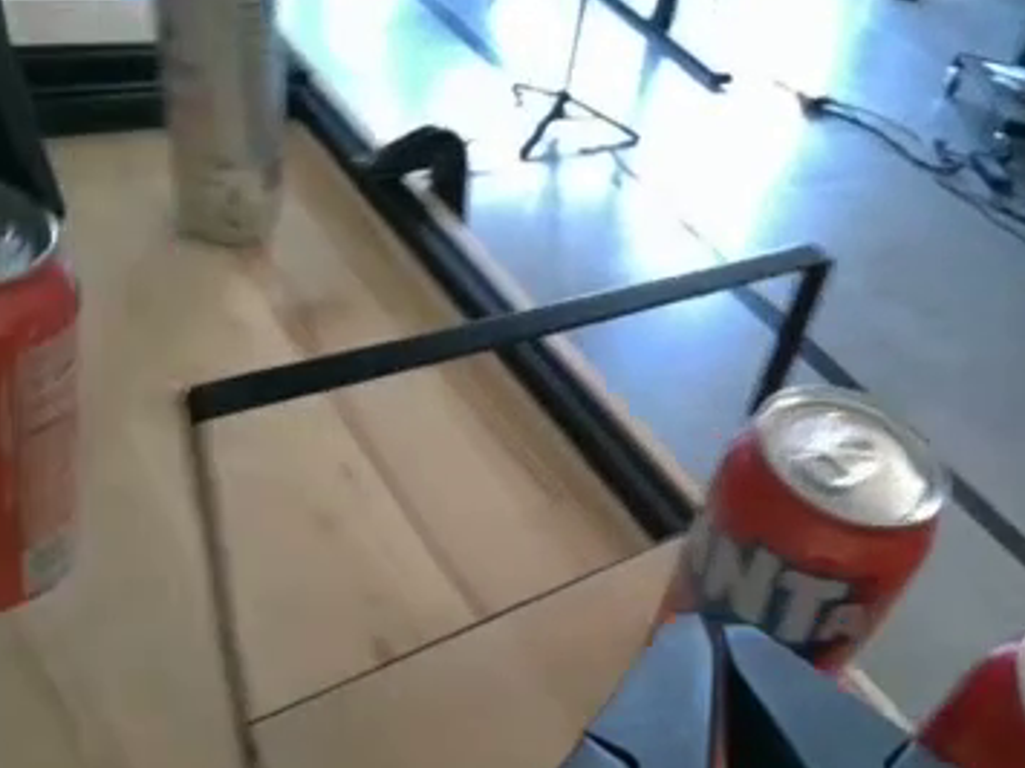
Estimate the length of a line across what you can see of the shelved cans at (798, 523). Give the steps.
Actual size ≈ 6.1 cm
Edge pixels: (711, 487), (916, 573)
Size in the image = √((916 - 711)² + (573 - 487)²) = 222 px
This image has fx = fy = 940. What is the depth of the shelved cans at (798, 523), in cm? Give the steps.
Distance = focal length × actual size / size in the image = 940 × 6.1 / 222 = 25.8 cm
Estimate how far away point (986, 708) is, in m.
0.226
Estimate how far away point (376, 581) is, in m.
0.398
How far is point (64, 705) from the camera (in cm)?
32.9
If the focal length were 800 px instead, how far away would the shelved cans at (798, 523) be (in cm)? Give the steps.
Distance = focal length × actual size / size in the image = 800 × 6.1 / 222 = 22.0 cm
